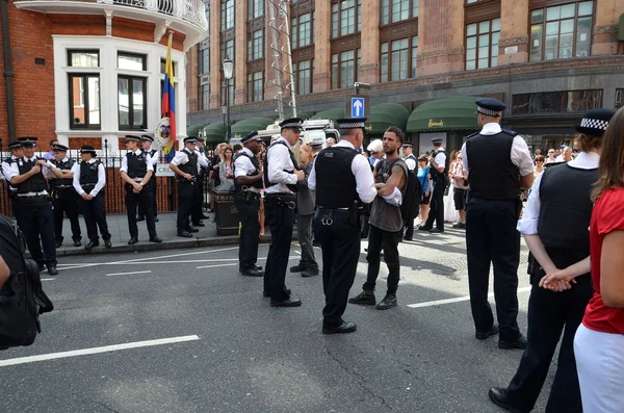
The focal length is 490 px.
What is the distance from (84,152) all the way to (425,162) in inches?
301

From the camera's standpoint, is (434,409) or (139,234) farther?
(139,234)

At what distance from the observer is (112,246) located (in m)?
9.32

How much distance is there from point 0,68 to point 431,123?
60.6 feet

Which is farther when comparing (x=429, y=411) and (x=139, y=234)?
(x=139, y=234)

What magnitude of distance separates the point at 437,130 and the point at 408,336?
69.5 ft

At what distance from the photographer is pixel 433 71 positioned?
26.5m

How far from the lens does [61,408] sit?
11.0ft

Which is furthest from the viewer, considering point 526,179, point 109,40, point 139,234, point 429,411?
point 109,40

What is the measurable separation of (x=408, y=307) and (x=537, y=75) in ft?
68.0

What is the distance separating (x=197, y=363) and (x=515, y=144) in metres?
3.27

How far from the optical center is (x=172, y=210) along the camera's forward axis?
14.5 metres

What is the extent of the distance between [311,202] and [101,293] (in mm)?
3243

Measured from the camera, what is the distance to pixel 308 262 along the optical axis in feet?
24.2

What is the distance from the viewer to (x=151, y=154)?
34.7 feet

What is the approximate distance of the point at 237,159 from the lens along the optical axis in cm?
689

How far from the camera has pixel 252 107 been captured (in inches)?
1578

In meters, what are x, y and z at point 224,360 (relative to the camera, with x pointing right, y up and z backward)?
(-0.74, -1.30, -4.14)

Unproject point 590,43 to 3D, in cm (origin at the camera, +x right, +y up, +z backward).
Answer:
(1241, 728, -2192)

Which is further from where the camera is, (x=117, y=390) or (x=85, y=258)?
(x=85, y=258)

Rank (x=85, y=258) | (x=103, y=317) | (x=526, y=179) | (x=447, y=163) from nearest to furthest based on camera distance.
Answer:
(x=526, y=179) → (x=103, y=317) → (x=85, y=258) → (x=447, y=163)

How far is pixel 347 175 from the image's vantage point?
466 cm

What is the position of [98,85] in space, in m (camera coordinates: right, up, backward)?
(-5.94, 3.35, -13.66)
